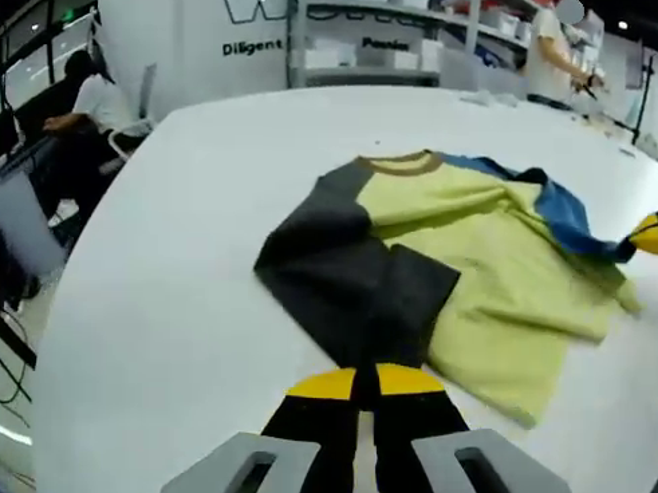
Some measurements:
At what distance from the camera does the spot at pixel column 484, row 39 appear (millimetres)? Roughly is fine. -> approx. 2304 millimeters
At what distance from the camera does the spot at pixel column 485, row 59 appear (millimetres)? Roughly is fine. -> approx. 2484 millimeters
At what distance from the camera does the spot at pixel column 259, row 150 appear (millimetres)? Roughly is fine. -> approx. 443 millimeters
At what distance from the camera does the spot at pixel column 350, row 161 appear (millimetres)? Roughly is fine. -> approx. 401 millimeters
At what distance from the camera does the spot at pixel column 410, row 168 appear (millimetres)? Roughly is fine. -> approx. 373 millimeters
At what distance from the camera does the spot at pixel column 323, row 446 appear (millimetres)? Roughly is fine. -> approx. 60 millimeters
